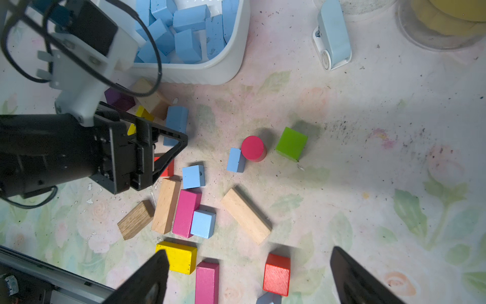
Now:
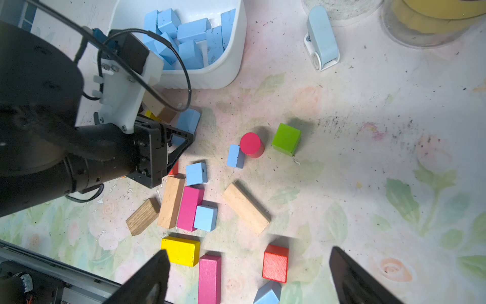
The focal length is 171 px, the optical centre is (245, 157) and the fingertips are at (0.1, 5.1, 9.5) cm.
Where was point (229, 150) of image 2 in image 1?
[229, 153]
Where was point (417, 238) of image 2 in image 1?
[423, 252]
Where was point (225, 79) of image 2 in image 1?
[225, 75]
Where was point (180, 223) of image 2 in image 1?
[176, 228]
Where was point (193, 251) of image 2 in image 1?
[189, 258]
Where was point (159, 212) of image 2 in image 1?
[154, 216]
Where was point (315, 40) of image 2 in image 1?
[327, 36]
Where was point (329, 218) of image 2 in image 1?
[334, 228]
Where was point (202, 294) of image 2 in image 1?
[198, 302]
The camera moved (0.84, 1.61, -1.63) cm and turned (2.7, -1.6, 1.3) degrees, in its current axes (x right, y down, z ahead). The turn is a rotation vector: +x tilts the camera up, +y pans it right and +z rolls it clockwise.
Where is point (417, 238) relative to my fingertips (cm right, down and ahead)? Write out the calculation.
Match in image 1: (423, 252)
Lens distortion: small
Without the rotation = (423, 252) rotated by (-2.7, 1.6, -1.3) degrees = (441, 262)
Shift in x = 441 − 417 = 24 px
Pixels from centre = 441 − 245 = 196 px
Depth = (focal length × move right − pixels from centre × move ahead) / shift = (171 × 0.84 − 196 × (-1.63)) / 24 = (143.64 − (-319.48)) / 24 = 463.12 / 24 = 19.3 cm
Right of the camera ≈ 19.4 cm
Down from the camera ≈ 8.5 cm
From the fingertips = (right, down, depth) − fingertips = (19.4, 8.5, 19.3) − (0.1, 5.1, 9.5) = (19.3, 3.4, 9.8) cm
Would the fingertips close on that exact spot? no
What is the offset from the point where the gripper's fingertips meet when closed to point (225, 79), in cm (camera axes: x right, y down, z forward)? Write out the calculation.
Match in image 1: (225, 75)
Lens distortion: small
Without the rotation = (225, 75) rotated by (-2.7, 1.6, -1.3) degrees = (228, 85)
Shift in y = 85 − 79 = 6 px, too small to triangulate
Depth ≈ 26.7 cm
Right of the camera ≈ -3.2 cm
Down from the camera ≈ -11.4 cm
From the fingertips = (right, down, depth) − fingertips = (-3.2, -11.4, 26.7) − (0.1, 5.1, 9.5) = (-3.3, -16.5, 17.2) cm
Would the fingertips close on that exact spot? no
